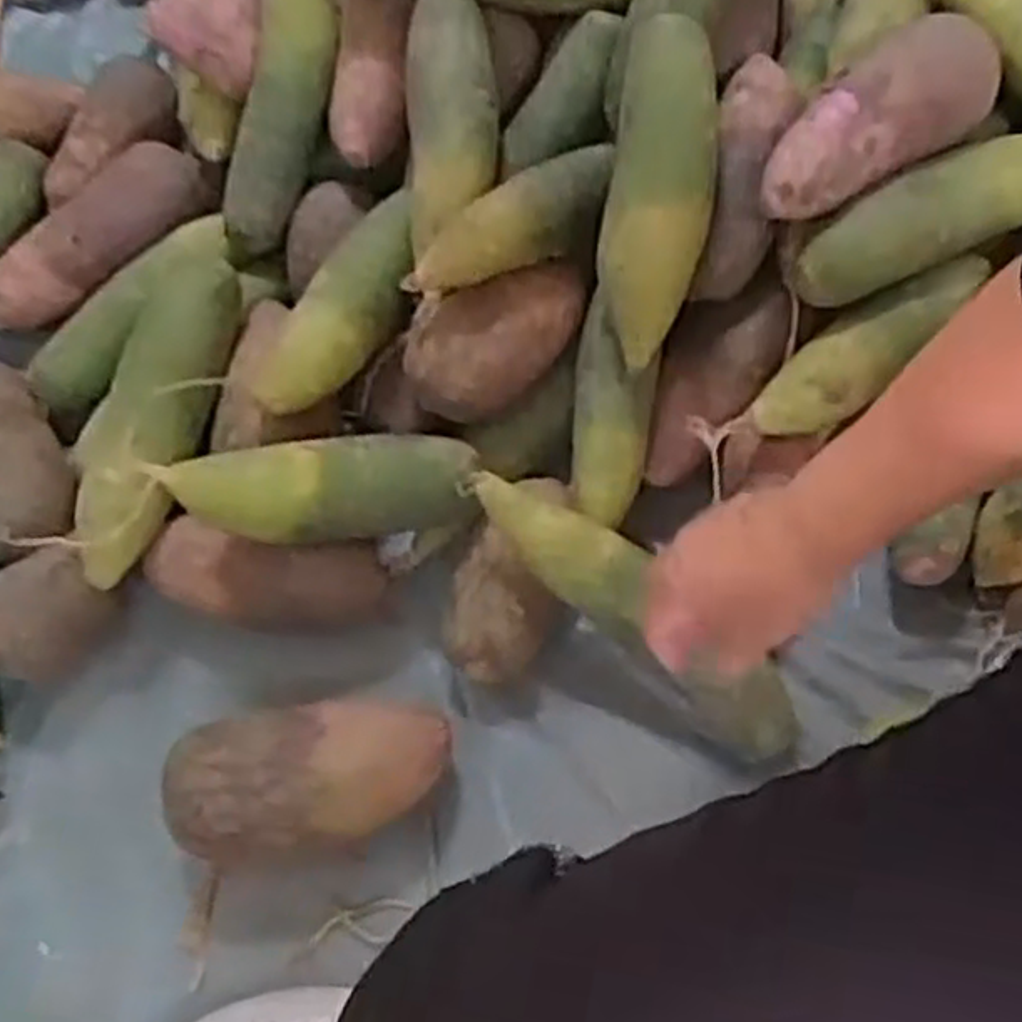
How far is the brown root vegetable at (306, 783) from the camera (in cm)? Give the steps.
Opposite edges: (162, 800), (452, 760)
Actual size ≈ 17.1 cm
Apparent size = √((452 - 162)² + (800 - 760)²) = 293 px
Focal length ≈ 1130 px
Distance from the camera = focal length · actual size / apparent size = 1130 · 17.1 / 293 = 65.9 cm
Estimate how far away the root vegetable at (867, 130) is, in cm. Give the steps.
Opposite edges: (760, 188), (1000, 56)
Actual size ≈ 16.3 cm
Apparent size = √((1000 - 760)² + (188 - 56)²) = 274 px
Distance from the camera = focal length · actual size / apparent size = 1130 · 16.3 / 274 = 67.2 cm
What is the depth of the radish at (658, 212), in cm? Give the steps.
Opposite edges: (687, 17), (633, 370)
Actual size ≈ 20.5 cm
Apparent size = √((687 - 633)² + (370 - 17)²) = 357 px
Distance from the camera = focal length · actual size / apparent size = 1130 · 20.5 / 357 = 64.9 cm
